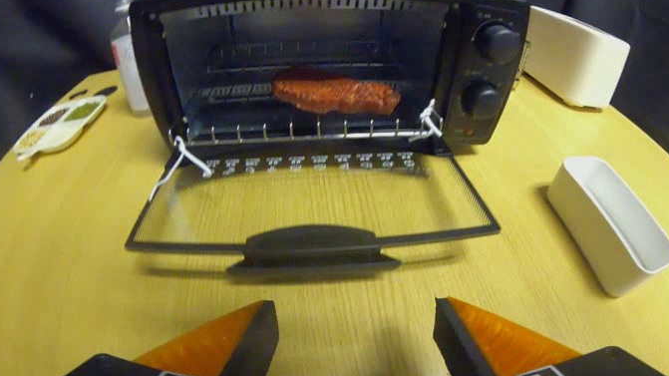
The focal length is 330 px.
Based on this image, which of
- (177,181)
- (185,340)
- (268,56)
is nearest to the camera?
(185,340)

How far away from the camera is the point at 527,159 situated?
0.325 m

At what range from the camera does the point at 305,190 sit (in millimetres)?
286

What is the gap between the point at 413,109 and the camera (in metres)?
0.283

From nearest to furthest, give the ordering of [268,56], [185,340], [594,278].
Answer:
1. [185,340]
2. [594,278]
3. [268,56]

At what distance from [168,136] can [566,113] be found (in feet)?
1.819

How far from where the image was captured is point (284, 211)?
26.7cm

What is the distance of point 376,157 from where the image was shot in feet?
1.016

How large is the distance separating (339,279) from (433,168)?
0.161 m

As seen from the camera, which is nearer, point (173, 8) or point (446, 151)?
point (173, 8)

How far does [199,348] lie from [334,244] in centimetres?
11.1

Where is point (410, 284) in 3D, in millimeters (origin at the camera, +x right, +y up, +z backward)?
(52, -79, -217)

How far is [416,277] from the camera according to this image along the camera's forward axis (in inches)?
8.68

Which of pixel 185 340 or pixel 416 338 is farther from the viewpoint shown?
pixel 416 338

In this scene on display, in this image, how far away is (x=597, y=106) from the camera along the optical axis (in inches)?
16.55

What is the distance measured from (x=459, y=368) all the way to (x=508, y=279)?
0.469ft

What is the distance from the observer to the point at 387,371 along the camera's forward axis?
16.9 centimetres

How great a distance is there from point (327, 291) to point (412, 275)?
0.062 metres

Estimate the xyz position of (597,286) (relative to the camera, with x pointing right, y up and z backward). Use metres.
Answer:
(0.219, -0.100, -0.196)

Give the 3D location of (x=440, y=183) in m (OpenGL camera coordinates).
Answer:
(0.099, 0.005, -0.295)

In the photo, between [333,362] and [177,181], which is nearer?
[333,362]

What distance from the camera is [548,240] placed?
23.8cm

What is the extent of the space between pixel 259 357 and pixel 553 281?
0.736ft
